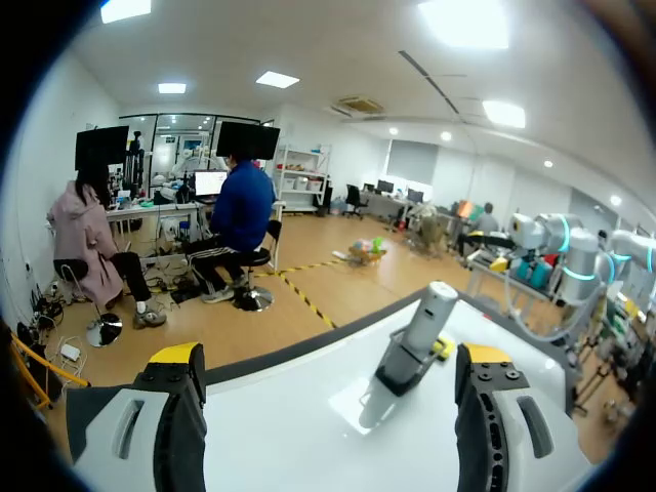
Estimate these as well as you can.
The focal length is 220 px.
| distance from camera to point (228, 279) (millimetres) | 1864 |
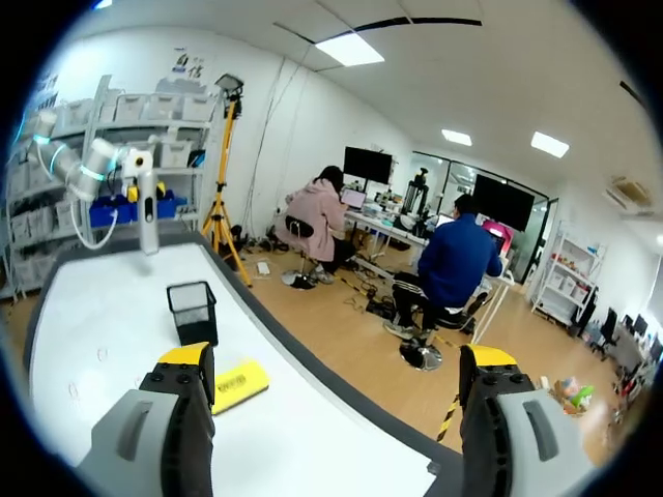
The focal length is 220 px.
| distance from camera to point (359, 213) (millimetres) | 2165 |
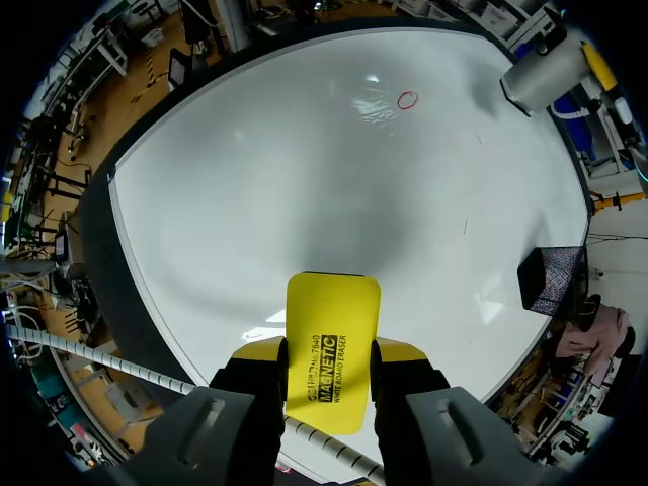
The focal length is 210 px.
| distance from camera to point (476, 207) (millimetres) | 198 |
